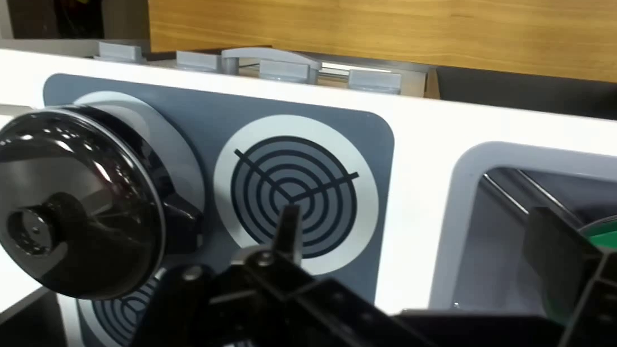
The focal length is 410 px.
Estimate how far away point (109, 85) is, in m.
0.286
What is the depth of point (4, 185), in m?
0.247
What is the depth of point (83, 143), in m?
0.228
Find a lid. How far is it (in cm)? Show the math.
Location: (70, 198)
Endpoints: (3, 127), (141, 283)
Apparent span = √((141 - 3)² + (283 - 127)²) = 208 px
Real span ≈ 12.1 cm
Distance from the camera = focal length × real span / apparent span = 410 × 12.1 / 208 = 23.9 cm
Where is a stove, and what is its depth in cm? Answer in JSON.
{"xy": [397, 166], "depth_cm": 26.1}
